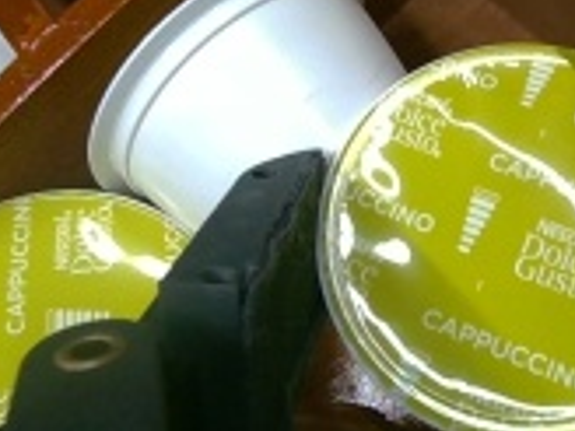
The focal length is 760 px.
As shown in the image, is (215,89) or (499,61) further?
(215,89)

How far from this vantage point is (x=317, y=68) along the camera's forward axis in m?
0.103

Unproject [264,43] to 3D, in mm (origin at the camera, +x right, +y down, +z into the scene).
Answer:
(-3, -23, 103)

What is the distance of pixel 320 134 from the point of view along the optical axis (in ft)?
0.319

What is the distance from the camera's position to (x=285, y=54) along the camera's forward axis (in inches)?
4.06

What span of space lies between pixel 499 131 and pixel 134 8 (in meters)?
0.060

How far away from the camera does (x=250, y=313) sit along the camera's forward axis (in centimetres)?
7.2

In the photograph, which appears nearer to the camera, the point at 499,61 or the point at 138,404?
the point at 138,404

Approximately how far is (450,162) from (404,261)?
0.040 feet

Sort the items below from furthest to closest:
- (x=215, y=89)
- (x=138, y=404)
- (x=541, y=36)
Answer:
1. (x=541, y=36)
2. (x=215, y=89)
3. (x=138, y=404)

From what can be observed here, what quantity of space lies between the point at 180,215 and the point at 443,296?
0.052 m

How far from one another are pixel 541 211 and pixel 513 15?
0.067 m

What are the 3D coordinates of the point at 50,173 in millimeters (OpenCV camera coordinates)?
(-35, -7, 128)

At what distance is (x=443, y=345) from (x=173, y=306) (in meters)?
0.028

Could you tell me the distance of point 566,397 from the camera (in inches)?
2.99

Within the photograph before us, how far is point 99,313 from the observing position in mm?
122

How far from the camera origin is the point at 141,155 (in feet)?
0.383

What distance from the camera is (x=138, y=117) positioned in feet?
0.370

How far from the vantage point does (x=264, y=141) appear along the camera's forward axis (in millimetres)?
106

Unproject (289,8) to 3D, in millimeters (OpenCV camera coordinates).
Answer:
(0, -28, 104)

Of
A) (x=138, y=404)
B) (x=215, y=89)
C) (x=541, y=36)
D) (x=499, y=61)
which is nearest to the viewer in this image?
(x=138, y=404)

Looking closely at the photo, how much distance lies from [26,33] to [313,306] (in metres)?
0.064
